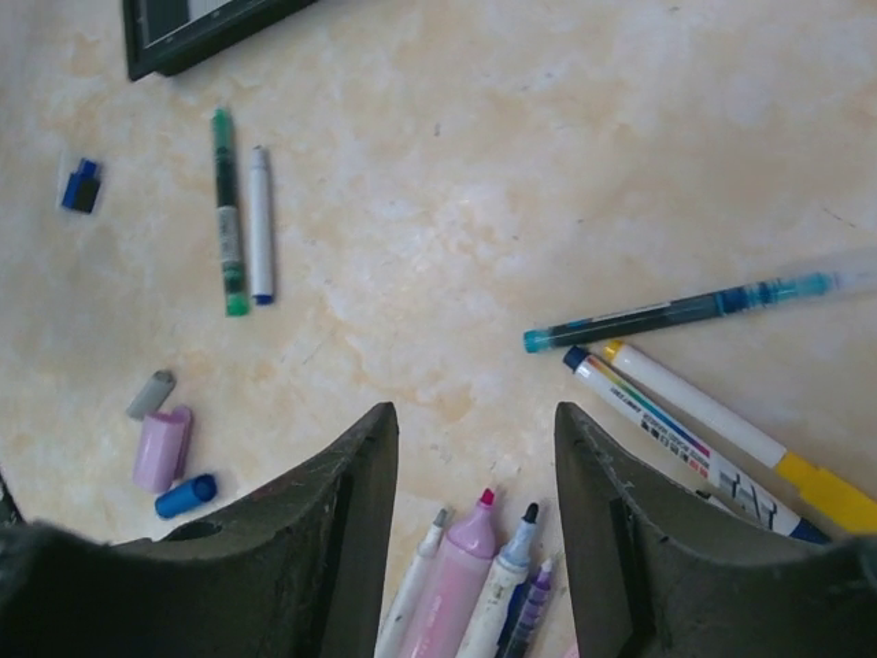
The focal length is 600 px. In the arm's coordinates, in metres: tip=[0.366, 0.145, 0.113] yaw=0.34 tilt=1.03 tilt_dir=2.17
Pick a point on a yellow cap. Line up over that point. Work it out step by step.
Yellow cap: pixel (829, 494)
Where the gripper would land: (576, 407)
Offset right in the picture ≈ 0.088 m
Offset up in the picture ≈ -0.028 m
Picture right, in the arm's axes = (cos(yaw), sin(yaw)) = (cos(0.34), sin(0.34)) = (0.943, 0.333)
Picture up, in the arm's axes = (-sin(yaw), cos(yaw)) = (-0.333, 0.943)
Move = offset right × picture right + offset up × picture up = 0.088 × (0.943, 0.333) + (-0.028) × (-0.333, 0.943) = (0.092, 0.003) m
Target = tip + move = (0.366, 0.145) + (0.092, 0.003) = (0.458, 0.148) m
Length of the move = √(0.092² + 0.003²) = 0.092 m
Lined up to begin with (within 0.02 m)? 0.092 ≥ 0.02, so no
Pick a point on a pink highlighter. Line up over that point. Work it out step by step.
Pink highlighter: pixel (466, 554)
Where the gripper would land: (576, 407)
Offset right in the picture ≈ -0.043 m
Offset up in the picture ≈ -0.060 m
Picture right, in the arm's axes = (cos(yaw), sin(yaw)) = (cos(0.34), sin(0.34)) = (0.943, 0.333)
Picture up, in the arm's axes = (-sin(yaw), cos(yaw)) = (-0.333, 0.943)
Move = offset right × picture right + offset up × picture up = -0.043 × (0.943, 0.333) + (-0.060) × (-0.333, 0.943) = (-0.021, -0.071) m
Target = tip + move = (0.366, 0.145) + (-0.021, -0.071) = (0.345, 0.074) m
Length of the move = √((-0.021)² + (-0.071)²) = 0.074 m
Lined up to begin with (within 0.02 m)? 0.074 ≥ 0.02, so no
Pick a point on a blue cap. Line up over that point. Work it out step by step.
Blue cap: pixel (576, 355)
Where the gripper would land: (576, 407)
Offset right in the picture ≈ 0.003 m
Offset up in the picture ≈ 0.020 m
Picture right, in the arm's axes = (cos(yaw), sin(yaw)) = (cos(0.34), sin(0.34)) = (0.943, 0.333)
Picture up, in the arm's axes = (-sin(yaw), cos(yaw)) = (-0.333, 0.943)
Move = offset right × picture right + offset up × picture up = 0.003 × (0.943, 0.333) + 0.020 × (-0.333, 0.943) = (-0.004, 0.020) m
Target = tip + move = (0.366, 0.145) + (-0.004, 0.020) = (0.362, 0.165) m
Length of the move = √((-0.004)² + 0.020²) = 0.02040 m
Lined up to begin with (within 0.02 m)? 0.02040 ≥ 0.02, so no
